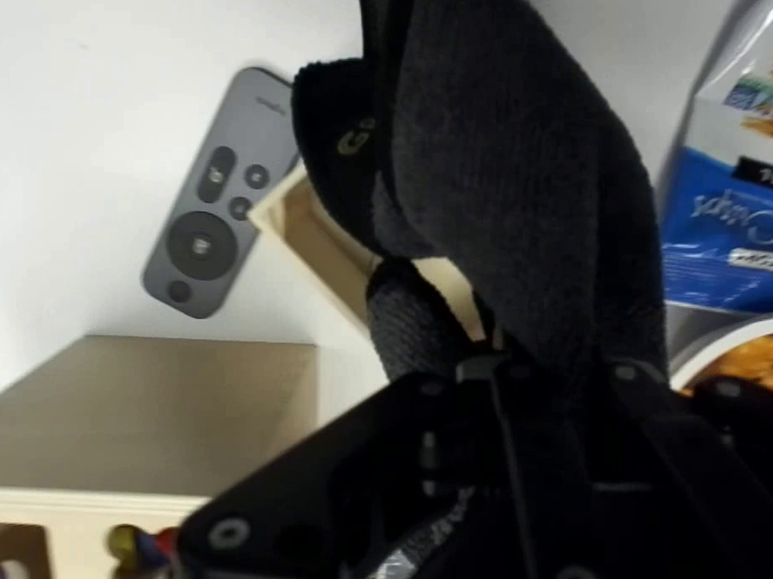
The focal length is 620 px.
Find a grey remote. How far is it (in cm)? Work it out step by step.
Location: (248, 155)
Opposite edges: (174, 307), (283, 81)
Size in pixels = sqrt((283 - 174)**2 + (307 - 81)**2) = 251 px
Real size ~ 13.9 cm
Depth = focal length * real size / size in pixels = 620 * 13.9 / 251 = 34.3 cm
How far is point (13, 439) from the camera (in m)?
0.228
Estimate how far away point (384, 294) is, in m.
0.167
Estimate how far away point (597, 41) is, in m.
0.307
